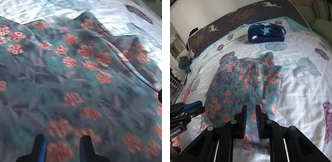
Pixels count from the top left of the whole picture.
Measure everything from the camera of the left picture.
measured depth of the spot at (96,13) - 0.390 m
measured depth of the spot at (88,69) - 0.223 m
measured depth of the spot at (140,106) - 0.193 m
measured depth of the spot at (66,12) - 0.357 m
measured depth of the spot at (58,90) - 0.190 m
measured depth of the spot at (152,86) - 0.215 m
